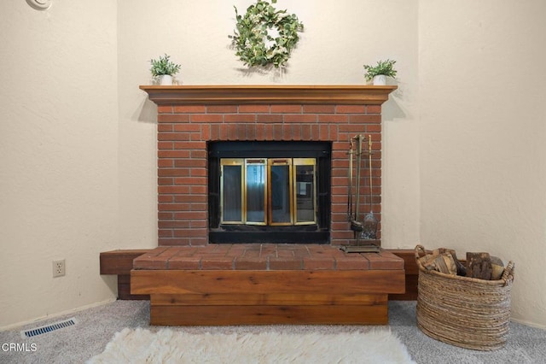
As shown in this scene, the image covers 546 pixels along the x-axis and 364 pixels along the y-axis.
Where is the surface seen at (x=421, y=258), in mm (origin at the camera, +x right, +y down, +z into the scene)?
(862, 442, 1646)

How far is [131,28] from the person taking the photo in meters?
1.98

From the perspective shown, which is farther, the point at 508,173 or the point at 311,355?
the point at 508,173

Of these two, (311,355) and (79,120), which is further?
(79,120)

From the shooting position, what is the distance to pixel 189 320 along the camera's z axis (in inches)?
62.9

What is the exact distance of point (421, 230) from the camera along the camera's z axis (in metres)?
2.02

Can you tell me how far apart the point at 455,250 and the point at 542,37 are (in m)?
1.35

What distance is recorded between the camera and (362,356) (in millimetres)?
1329

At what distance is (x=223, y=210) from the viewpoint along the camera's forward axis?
2.08 meters

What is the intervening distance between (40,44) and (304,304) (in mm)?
2174

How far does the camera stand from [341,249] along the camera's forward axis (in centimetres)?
182

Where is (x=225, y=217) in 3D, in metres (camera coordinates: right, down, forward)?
(-0.35, 0.26, 2.08)

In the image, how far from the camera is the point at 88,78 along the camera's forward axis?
185cm

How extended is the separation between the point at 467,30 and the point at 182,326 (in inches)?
99.3

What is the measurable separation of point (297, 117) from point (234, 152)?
1.68 feet

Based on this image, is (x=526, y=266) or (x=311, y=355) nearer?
(x=311, y=355)

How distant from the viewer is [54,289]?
5.70ft

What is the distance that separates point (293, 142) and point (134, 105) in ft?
3.76

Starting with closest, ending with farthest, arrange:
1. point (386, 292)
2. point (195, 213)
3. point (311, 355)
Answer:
1. point (311, 355)
2. point (386, 292)
3. point (195, 213)

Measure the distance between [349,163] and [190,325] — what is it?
54.7 inches

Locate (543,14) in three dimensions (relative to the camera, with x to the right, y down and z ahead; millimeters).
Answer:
(1544, -954, 1626)

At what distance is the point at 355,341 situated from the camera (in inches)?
56.8

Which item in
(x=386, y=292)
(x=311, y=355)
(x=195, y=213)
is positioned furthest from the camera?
(x=195, y=213)
